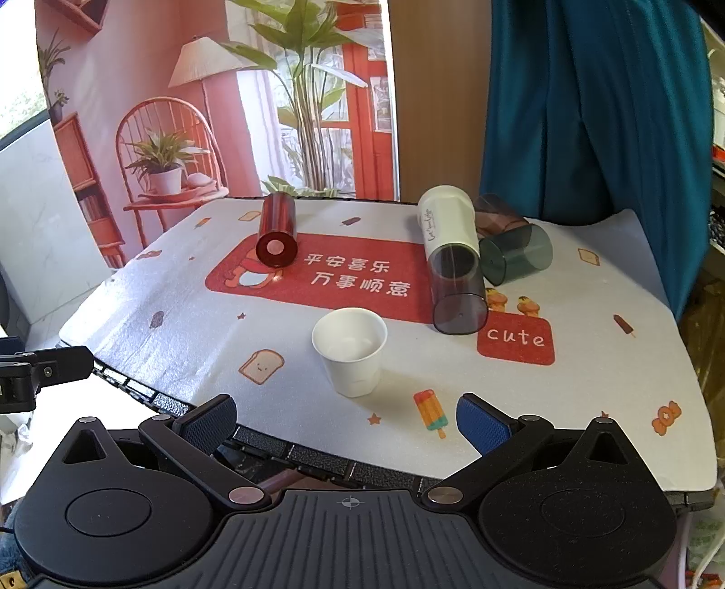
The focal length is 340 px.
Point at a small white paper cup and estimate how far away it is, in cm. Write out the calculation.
Pixel: (351, 336)
Endpoints: (337, 310), (374, 387)
Size in pixels = √((374 − 337)² + (387 − 310)²) = 85 px
Physical size ≈ 8.0 cm
Distance from the camera = focal length × physical size ÷ size in pixels = 340 × 8.0 ÷ 85 = 32.0 cm
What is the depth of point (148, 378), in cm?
35.7
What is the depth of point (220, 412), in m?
0.12
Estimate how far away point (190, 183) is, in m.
0.92
